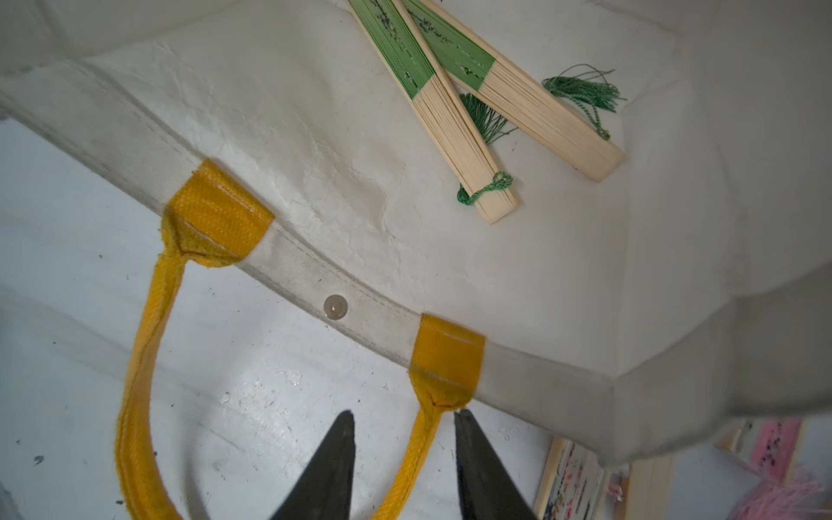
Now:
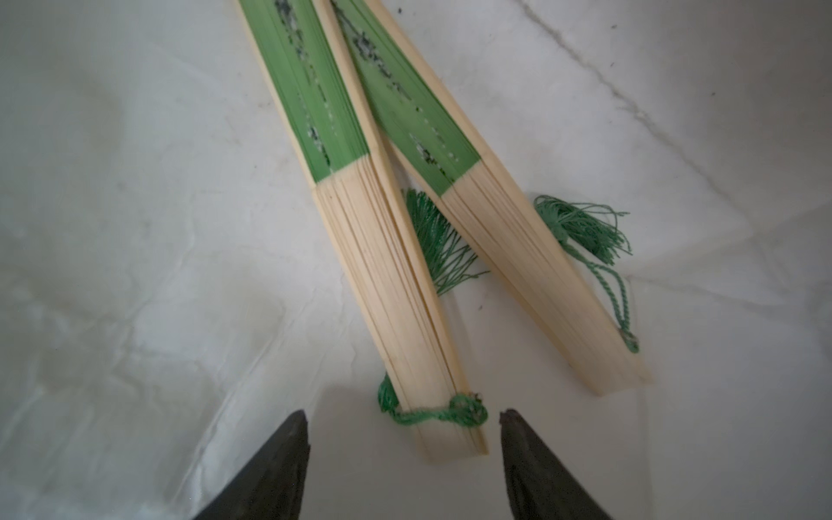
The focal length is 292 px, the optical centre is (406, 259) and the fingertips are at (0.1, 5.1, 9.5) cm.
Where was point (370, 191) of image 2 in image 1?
[438, 90]
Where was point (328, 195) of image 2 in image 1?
[418, 102]
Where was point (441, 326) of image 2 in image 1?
[485, 149]
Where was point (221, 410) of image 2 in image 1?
[386, 201]
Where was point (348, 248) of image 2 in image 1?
[432, 124]
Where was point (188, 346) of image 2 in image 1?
[370, 172]
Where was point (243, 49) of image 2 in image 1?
[367, 50]
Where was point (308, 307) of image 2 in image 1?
[415, 164]
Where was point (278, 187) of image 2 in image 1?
[393, 110]
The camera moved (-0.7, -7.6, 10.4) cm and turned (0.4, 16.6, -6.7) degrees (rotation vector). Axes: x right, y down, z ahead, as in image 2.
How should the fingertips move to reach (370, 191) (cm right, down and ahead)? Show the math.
Match in image 1: (438, 90)
Lens distortion: small, but non-square pixels can throw off triangulation
Estimated depth ≈ 9.7 cm
Right of the camera = (x - centre x) × depth / focal length = (370 - 406) × 9.7 / 292 = -1.2 cm
Down from the camera = (y - centre y) × depth / focal length = (191 - 259) × 9.7 / 292 = -2.3 cm
From the fingertips = (right, down, depth) - fingertips = (-1.2, -2.3, 9.7) - (0.1, 5.1, 9.5) = (-1.3, -7.4, 0.2) cm
Between the fingers? no
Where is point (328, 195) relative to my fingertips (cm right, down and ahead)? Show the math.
Match in image 1: (418, 102)
Lens distortion: small, but non-square pixels can throw off triangulation
Estimated depth ≈ 9.7 cm
Right of the camera = (x - centre x) × depth / focal length = (328 - 406) × 9.7 / 292 = -2.6 cm
Down from the camera = (y - centre y) × depth / focal length = (195 - 259) × 9.7 / 292 = -2.1 cm
From the fingertips = (right, down, depth) - fingertips = (-2.6, -2.1, 9.7) - (0.1, 5.1, 9.5) = (-2.7, -7.2, 0.2) cm
Between the fingers? no
